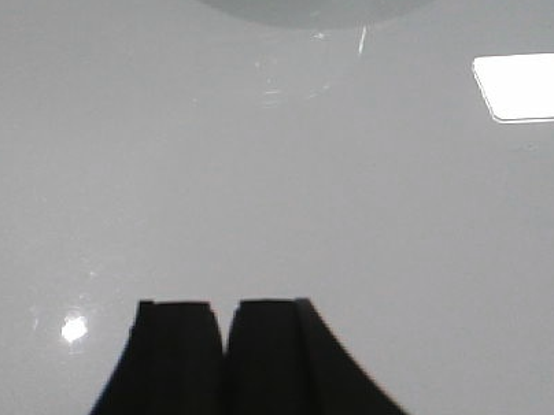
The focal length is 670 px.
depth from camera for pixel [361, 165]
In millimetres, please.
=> Roughly 410 millimetres from the viewpoint.
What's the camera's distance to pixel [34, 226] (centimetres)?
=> About 38.3 centimetres.
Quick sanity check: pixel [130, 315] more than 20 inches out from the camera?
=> no
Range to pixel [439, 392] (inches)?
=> 12.7 inches, roughly.
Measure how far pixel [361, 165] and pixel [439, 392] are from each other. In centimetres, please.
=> ~14.2 centimetres
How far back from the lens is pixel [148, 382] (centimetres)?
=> It's about 8.5 centimetres away.
